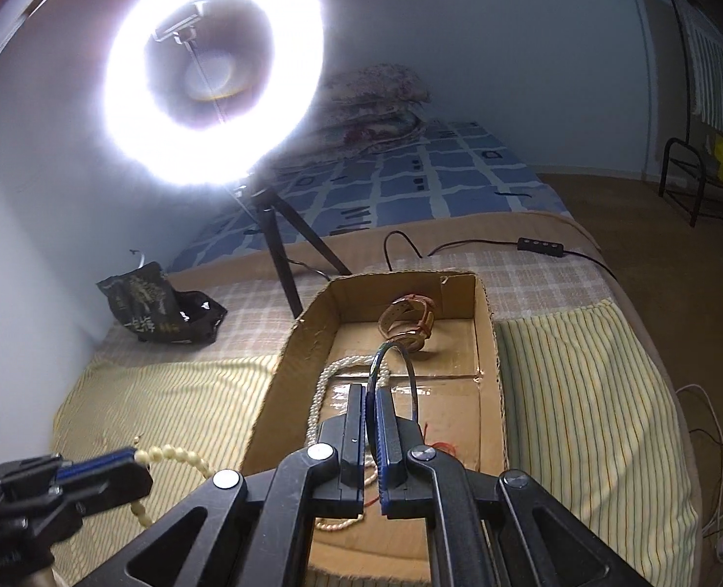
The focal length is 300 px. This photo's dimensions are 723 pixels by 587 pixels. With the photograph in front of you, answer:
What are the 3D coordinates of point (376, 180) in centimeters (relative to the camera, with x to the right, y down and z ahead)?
(4.1, -30.8, 77.5)

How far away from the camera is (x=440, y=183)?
67.0 cm

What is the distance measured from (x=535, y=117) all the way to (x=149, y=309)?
1.736 m

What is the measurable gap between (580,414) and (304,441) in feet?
0.822

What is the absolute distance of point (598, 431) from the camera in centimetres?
17.6

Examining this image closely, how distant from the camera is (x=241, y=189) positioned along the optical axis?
32.9 cm

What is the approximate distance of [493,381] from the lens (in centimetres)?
20.0

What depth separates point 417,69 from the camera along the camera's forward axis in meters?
1.123

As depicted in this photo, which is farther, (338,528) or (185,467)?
(185,467)

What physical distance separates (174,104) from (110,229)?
0.528 metres

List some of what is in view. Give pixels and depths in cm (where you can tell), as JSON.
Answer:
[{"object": "pearl necklace", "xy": [326, 379]}, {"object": "tripod", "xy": [277, 250], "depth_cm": 35.6}, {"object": "black snack bag", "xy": [156, 307], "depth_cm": 37.8}, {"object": "rose-gold watch", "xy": [408, 324]}, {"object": "thin dark bangle", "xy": [401, 360]}, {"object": "open cardboard tray", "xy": [489, 346], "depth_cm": 22.7}]

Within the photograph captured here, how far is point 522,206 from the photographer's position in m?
0.501

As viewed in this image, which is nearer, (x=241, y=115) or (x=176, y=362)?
(x=241, y=115)

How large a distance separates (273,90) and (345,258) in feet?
0.928

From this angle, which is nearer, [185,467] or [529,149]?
[185,467]

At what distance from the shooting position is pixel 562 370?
23.0cm

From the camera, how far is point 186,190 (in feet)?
2.752

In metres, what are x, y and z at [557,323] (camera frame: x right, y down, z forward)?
(0.209, 0.029, 0.271)
